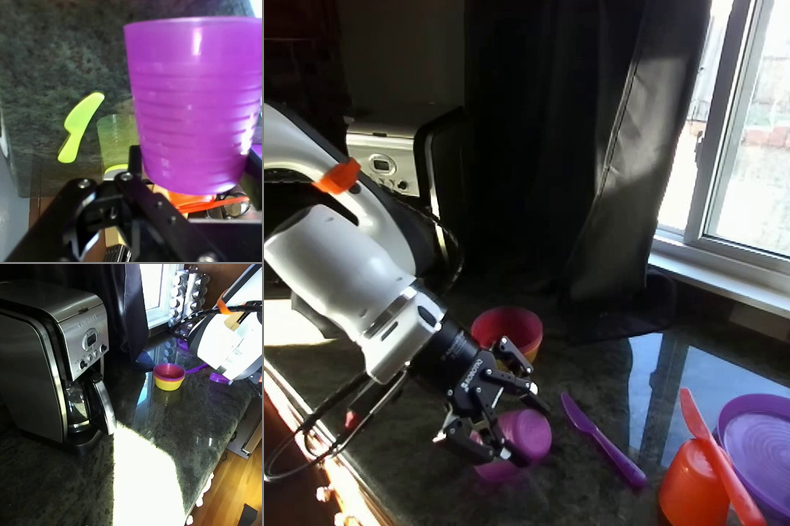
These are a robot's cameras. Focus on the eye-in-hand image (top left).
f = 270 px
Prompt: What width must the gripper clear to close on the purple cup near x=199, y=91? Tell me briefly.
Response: Something like 59 millimetres.

